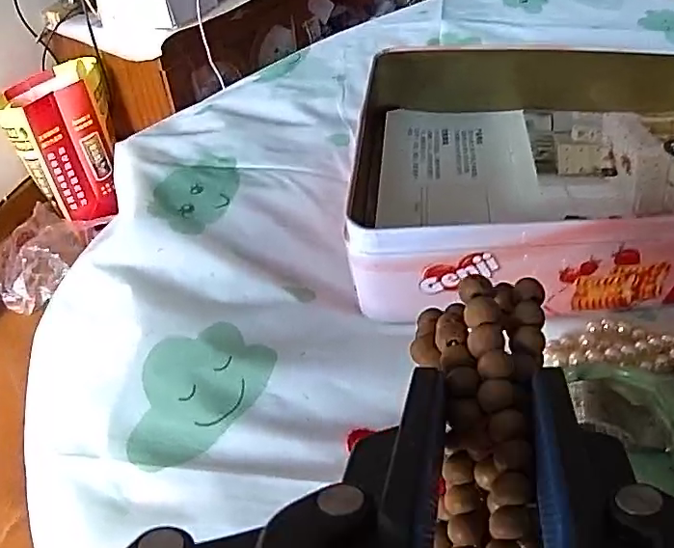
In camera coordinates, point [47, 394] has a depth of 235 millimeters.
From point [546, 479] to point [141, 409] it is 160 millimeters.
In the depth comparison of point [485, 196] and point [546, 479], the closer one is point [546, 479].
Between point [348, 531] and point [69, 101], the more distant from the lens is point [69, 101].
A string stretched from point [485, 196] to point [47, 394] would measure 224 millimeters.
In the comparison between point [332, 196] and point [141, 409], the closer to the camera is point [141, 409].
